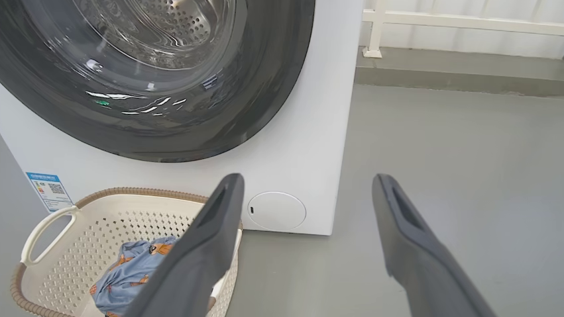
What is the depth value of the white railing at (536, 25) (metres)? 1.094 m
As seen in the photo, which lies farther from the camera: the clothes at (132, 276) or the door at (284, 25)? the clothes
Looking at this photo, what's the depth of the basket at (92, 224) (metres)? 0.569 m
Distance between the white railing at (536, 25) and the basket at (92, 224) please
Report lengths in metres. 1.471 m
